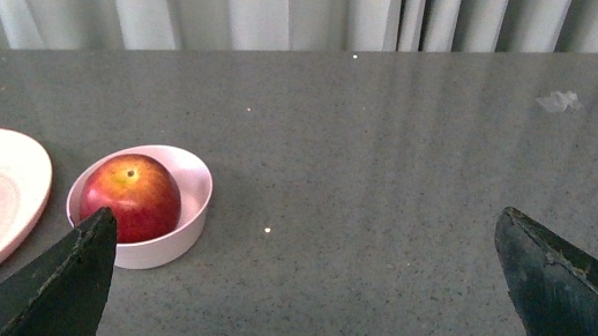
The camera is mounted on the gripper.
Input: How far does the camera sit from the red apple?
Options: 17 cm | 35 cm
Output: 35 cm
